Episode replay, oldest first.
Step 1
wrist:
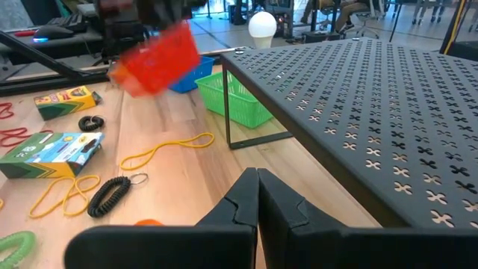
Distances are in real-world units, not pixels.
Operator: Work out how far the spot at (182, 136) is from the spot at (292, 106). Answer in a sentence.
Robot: Measured point to point, the spot at (182, 136) and the spot at (292, 106) are 26.8 centimeters apart.
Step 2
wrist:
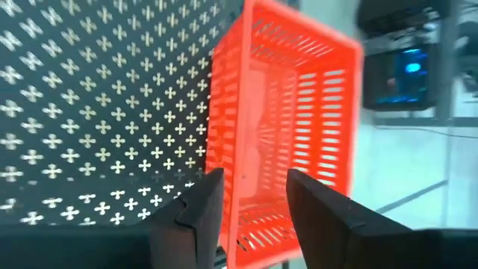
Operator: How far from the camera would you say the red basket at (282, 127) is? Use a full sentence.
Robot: The distance between the camera and the red basket at (282, 127) comes out to 22.5 centimeters.
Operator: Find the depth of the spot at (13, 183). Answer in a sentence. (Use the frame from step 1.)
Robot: From where the picture was taken, the spot at (13, 183) is about 31.7 centimeters away.
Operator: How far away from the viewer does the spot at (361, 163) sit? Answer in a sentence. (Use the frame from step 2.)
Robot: The range from the camera to the spot at (361, 163) is 215.6 centimeters.
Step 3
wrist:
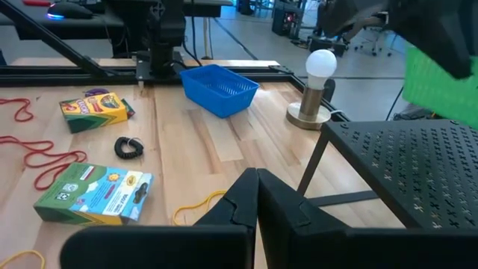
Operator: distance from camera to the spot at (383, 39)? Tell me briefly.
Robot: The spot at (383, 39) is at a depth of 454.5 centimeters.
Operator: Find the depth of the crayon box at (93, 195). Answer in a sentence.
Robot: The camera depth at the crayon box at (93, 195) is 28.6 centimeters.
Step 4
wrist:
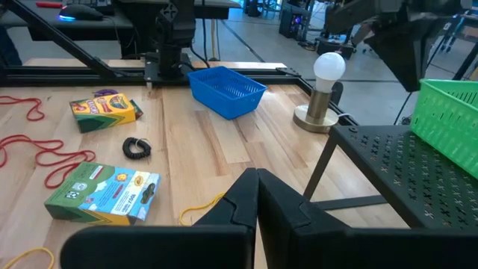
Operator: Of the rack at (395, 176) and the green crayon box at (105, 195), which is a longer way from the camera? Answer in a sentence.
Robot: Given the rack at (395, 176) and the green crayon box at (105, 195), the farther one from the lens is the green crayon box.
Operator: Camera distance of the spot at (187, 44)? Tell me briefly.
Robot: The camera depth at the spot at (187, 44) is 58.6 centimeters.
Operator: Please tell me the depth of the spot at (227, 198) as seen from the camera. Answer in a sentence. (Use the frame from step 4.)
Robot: In camera coordinates, the spot at (227, 198) has a depth of 7.4 centimeters.
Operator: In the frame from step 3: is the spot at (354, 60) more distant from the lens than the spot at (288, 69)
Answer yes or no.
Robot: yes
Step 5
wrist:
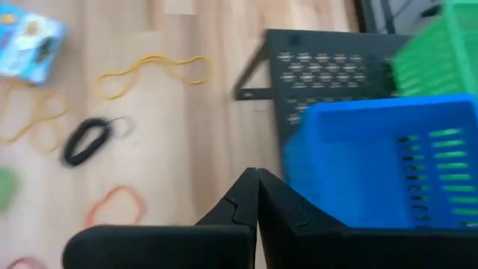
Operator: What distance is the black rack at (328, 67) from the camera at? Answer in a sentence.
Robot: The black rack at (328, 67) lies at roughly 19.0 centimeters from the camera.
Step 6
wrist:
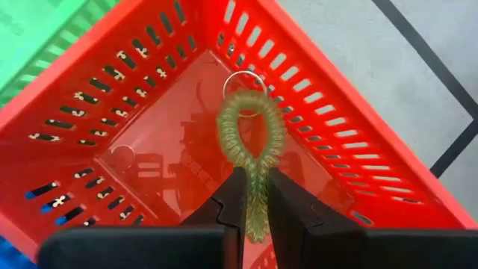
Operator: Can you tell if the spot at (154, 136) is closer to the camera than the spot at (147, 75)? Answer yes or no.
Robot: no
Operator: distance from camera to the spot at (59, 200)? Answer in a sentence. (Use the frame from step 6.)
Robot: The z-distance from the camera to the spot at (59, 200) is 9.6 centimeters.
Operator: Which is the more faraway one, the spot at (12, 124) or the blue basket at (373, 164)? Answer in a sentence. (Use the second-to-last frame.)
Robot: Of the spot at (12, 124) and the blue basket at (373, 164), the camera is farther from the spot at (12, 124).
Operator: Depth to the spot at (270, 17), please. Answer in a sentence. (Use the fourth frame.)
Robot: The estimated depth of the spot at (270, 17) from the camera is 553.4 centimeters.
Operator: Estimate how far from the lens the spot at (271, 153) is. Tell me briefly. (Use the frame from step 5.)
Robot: The spot at (271, 153) sits 31.3 centimeters from the camera.
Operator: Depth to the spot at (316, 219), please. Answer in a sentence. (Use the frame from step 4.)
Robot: Seen from the camera, the spot at (316, 219) lies at a depth of 6.2 centimeters.
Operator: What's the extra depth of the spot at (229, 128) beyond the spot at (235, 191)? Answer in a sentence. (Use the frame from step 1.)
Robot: The spot at (229, 128) sits deeper in the scene than the spot at (235, 191), by 26.3 centimeters.
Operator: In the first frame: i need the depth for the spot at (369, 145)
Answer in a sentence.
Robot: The distance between the lens and the spot at (369, 145) is 12.1 centimeters.
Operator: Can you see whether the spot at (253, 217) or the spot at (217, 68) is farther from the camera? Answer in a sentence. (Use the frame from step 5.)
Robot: Between the spot at (217, 68) and the spot at (253, 217), the one that lies farther from the camera is the spot at (217, 68).
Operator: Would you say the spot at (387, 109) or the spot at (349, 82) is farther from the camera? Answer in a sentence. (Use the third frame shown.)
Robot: Out of the spot at (387, 109) and the spot at (349, 82), the one further from the camera is the spot at (349, 82).
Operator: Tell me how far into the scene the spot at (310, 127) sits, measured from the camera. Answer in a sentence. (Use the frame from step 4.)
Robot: From the lens, the spot at (310, 127) is about 51.1 centimeters away.
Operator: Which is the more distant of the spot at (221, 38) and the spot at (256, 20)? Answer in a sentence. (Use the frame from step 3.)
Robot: Of the spot at (221, 38) and the spot at (256, 20), the camera is farther from the spot at (256, 20).
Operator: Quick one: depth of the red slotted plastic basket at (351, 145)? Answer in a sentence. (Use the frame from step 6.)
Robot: Seen from the camera, the red slotted plastic basket at (351, 145) lies at a depth of 11.2 centimeters.
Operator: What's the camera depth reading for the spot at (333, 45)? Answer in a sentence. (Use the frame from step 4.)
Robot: The spot at (333, 45) appears at a camera distance of 401.2 centimeters.
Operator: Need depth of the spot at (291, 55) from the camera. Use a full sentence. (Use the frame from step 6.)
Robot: The distance between the camera and the spot at (291, 55) comes out to 9.3 centimeters.
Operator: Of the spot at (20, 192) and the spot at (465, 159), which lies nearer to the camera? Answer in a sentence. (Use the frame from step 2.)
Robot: Comparing how far the spot at (20, 192) and the spot at (465, 159) are from the camera, the nearer is the spot at (20, 192).
